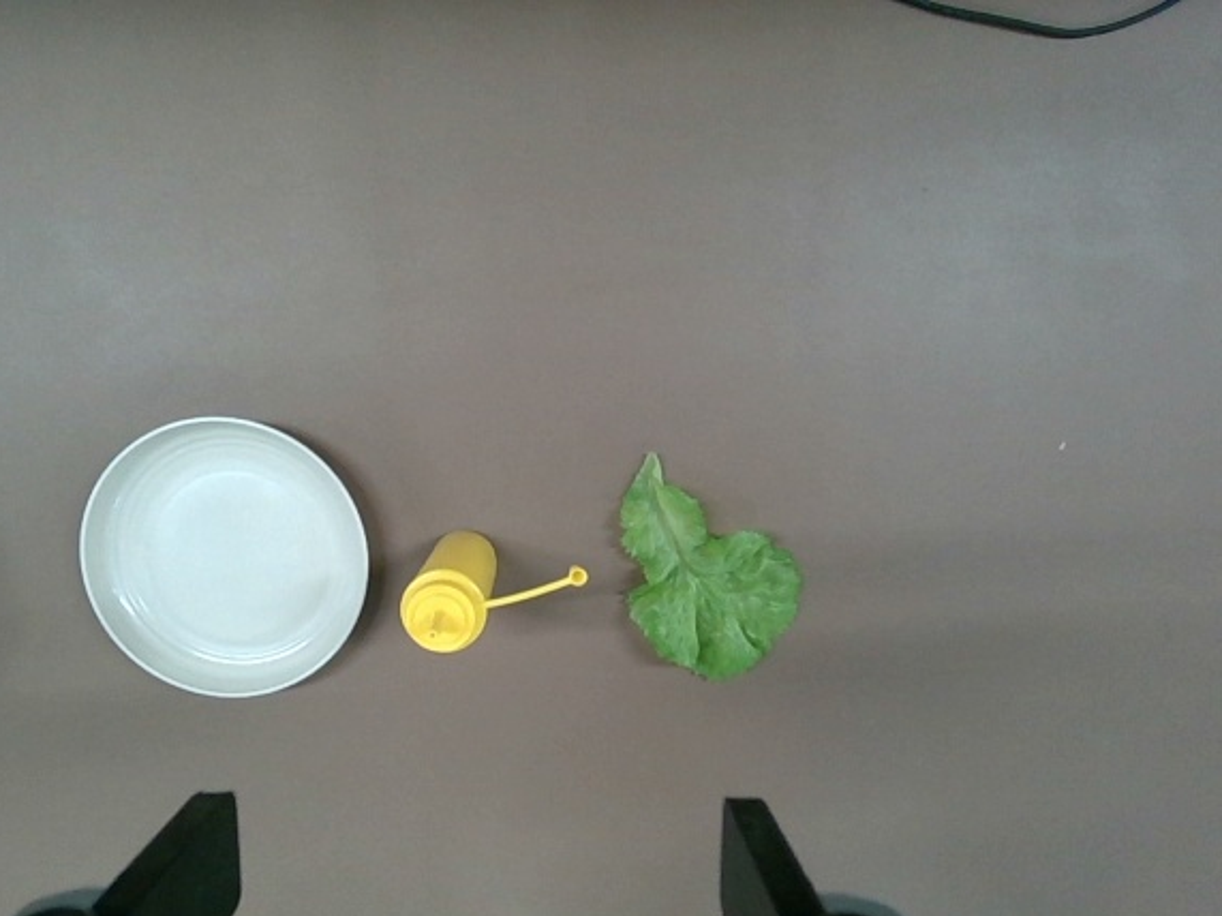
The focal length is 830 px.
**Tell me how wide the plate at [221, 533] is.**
I'd estimate 20cm.

